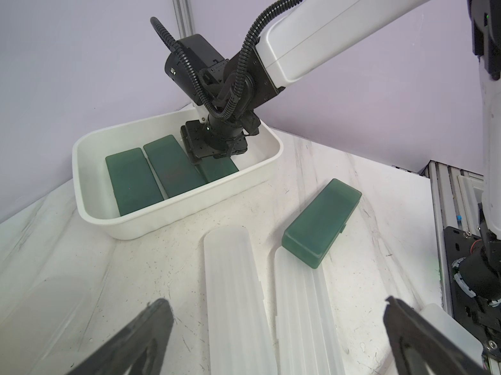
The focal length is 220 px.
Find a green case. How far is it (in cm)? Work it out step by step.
Location: (311, 234)
Edge pixels: (305, 208), (340, 232)
Span in the image = √((340 − 305)² + (232 − 208)²) = 42 px
Actual span ≈ 7.1 cm
Depth = focal length × actual span / span in the image = 220 × 7.1 / 42 = 37.2 cm
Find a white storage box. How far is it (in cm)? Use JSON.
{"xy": [106, 141], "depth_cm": 43.7}
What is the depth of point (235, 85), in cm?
27.3
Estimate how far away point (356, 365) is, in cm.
27.3
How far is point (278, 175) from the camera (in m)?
0.50
